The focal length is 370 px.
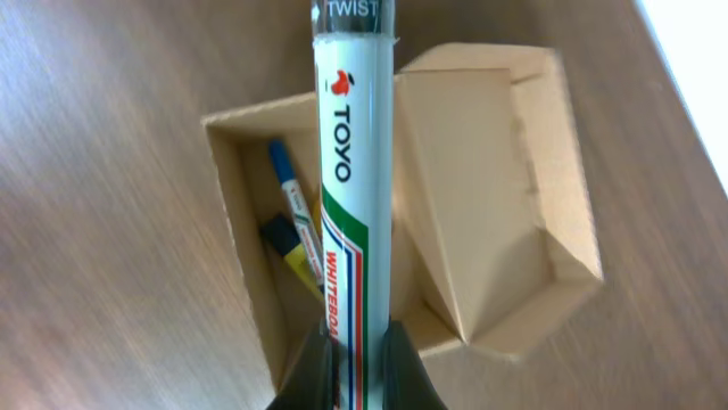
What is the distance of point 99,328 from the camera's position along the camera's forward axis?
32.5 centimetres

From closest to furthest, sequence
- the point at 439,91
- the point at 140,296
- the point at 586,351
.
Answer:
1. the point at 439,91
2. the point at 140,296
3. the point at 586,351

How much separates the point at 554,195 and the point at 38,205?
1.465 ft

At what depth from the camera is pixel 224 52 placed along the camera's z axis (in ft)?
1.077

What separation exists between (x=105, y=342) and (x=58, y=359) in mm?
41

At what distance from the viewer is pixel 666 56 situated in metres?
0.372

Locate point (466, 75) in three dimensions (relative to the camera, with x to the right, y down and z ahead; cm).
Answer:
(8.3, -10.0, 28.7)

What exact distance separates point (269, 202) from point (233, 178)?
57mm

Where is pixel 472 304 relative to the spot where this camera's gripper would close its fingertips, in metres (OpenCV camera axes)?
(0.079, 0.036, 0.164)

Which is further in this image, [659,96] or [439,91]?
[659,96]

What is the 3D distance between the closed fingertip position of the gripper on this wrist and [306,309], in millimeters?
259

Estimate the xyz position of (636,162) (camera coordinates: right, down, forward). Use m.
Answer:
(0.281, -0.042, 0.373)

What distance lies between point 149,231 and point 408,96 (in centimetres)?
25.3

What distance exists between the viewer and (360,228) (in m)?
0.075

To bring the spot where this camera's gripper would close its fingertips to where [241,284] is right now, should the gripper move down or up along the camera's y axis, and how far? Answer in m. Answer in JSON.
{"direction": "down", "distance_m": 0.038}

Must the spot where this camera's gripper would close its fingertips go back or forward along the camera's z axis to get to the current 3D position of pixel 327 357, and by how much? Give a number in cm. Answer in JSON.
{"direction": "back", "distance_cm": 2.2}

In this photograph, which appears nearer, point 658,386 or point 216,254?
point 216,254

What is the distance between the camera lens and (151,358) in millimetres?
330

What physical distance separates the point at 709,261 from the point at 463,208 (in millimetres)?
319

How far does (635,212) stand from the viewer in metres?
0.374

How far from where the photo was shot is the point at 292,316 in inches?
13.40

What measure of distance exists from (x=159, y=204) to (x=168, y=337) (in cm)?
12.0

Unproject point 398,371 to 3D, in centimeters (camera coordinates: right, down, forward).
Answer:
(0.7, 3.0, 6.7)

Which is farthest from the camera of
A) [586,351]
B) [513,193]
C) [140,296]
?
[586,351]

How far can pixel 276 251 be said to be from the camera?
327mm

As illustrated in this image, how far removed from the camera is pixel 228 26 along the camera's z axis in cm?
32.8

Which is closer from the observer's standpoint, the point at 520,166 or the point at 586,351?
the point at 520,166
